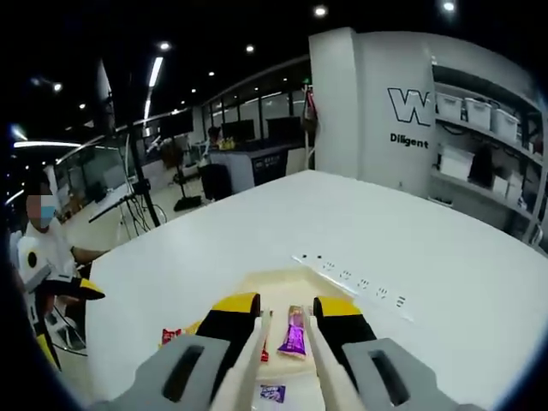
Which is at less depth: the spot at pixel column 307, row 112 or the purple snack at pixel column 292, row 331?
The purple snack at pixel column 292, row 331.

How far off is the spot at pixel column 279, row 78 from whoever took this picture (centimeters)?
About 310 centimeters.

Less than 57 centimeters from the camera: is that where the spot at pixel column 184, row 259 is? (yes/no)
Yes.

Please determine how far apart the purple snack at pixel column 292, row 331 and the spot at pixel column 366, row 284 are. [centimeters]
About 18 centimeters.

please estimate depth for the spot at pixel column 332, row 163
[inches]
About 96 inches.

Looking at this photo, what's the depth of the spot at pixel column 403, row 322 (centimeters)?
About 22 centimeters.

